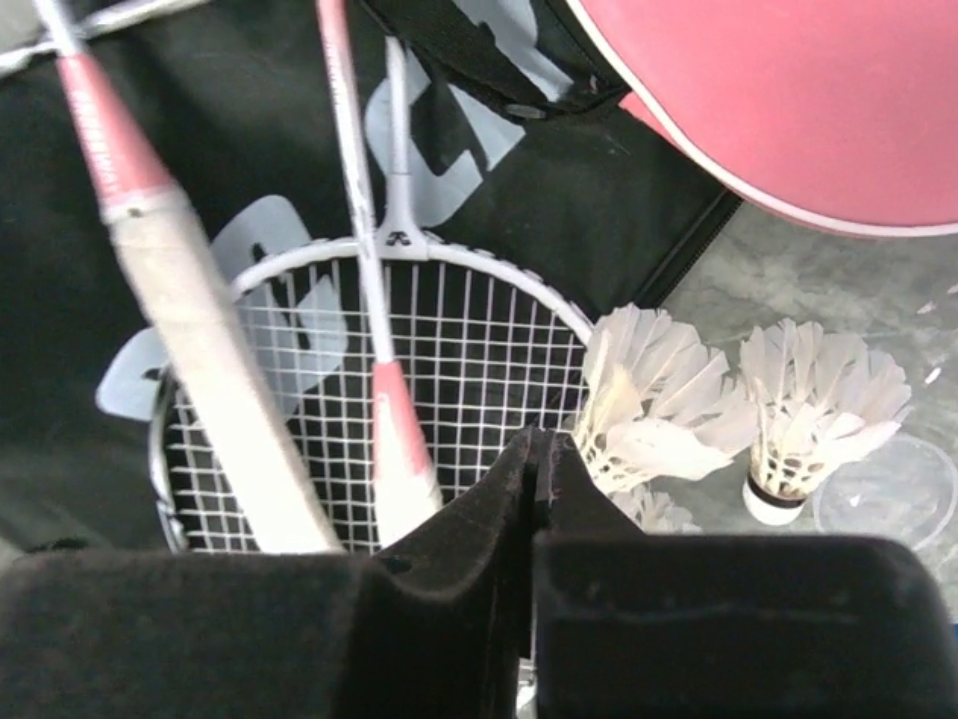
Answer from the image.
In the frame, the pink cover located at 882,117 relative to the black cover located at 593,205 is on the right.
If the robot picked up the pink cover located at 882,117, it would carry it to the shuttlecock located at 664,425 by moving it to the left in the frame.
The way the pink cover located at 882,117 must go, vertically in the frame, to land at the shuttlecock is down.
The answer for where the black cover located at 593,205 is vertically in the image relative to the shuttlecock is up.
